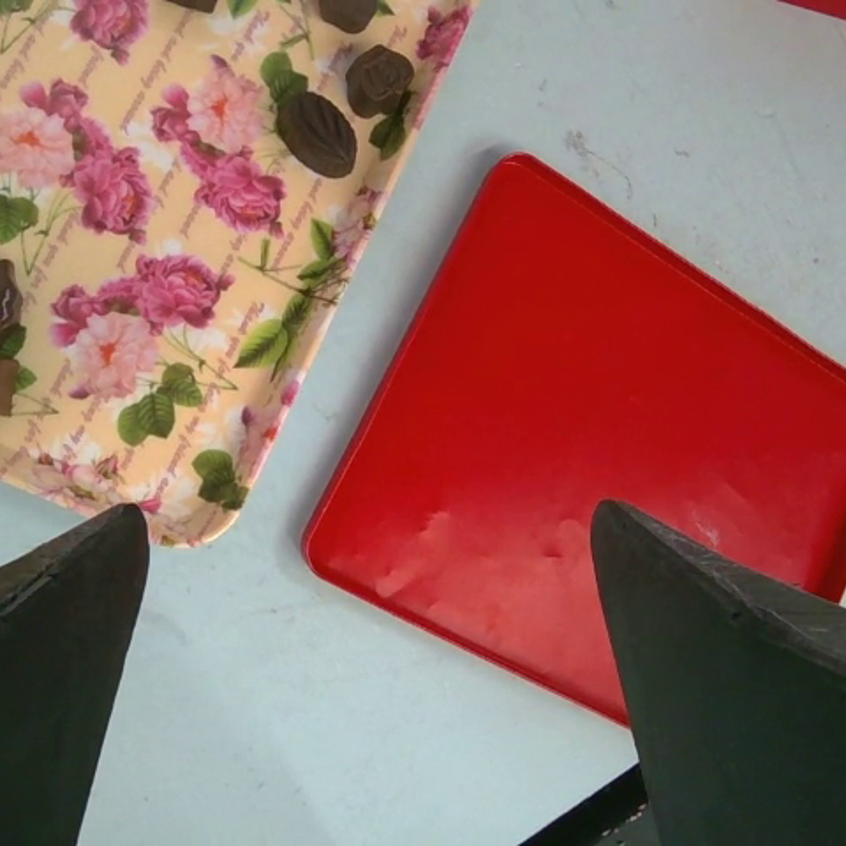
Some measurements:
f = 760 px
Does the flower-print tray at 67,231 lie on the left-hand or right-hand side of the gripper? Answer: left
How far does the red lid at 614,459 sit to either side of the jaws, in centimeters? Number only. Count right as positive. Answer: 10.9
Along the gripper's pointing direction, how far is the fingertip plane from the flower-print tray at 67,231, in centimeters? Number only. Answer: 15.7
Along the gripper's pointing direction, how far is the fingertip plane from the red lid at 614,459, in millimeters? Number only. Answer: 124
